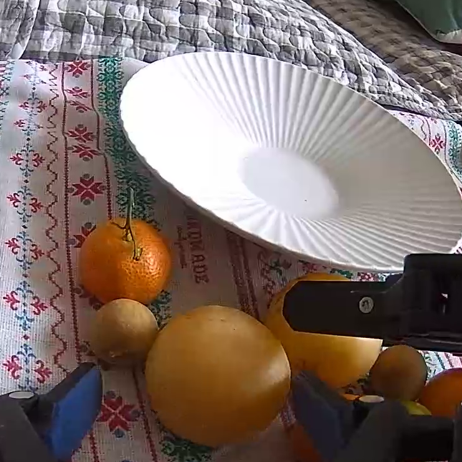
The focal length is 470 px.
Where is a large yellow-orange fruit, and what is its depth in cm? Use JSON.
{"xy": [217, 376], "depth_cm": 14.7}
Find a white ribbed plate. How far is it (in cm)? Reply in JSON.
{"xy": [291, 166], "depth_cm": 29.2}
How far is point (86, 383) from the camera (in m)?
0.13
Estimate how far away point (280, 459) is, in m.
0.16
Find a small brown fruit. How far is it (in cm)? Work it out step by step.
Location: (123, 331)
Opposite edges: (107, 363), (138, 301)
Span in pixels = sqrt((138 - 107)^2 + (363 - 301)^2) = 69 px
Real span ≈ 2.6 cm
Distance from the camera = focal length * real span / span in pixels = 470 * 2.6 / 69 = 17.7 cm
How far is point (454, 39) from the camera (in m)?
0.45
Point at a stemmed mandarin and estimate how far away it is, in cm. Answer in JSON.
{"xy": [124, 260], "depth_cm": 17.8}
